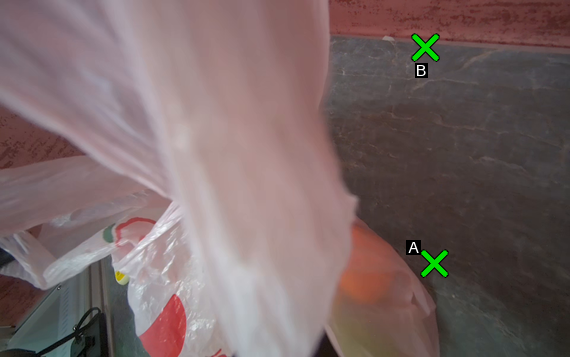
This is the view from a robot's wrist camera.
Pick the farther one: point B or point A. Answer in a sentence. I'd go with point B.
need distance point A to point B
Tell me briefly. Roughly 32.4 cm in a straight line.
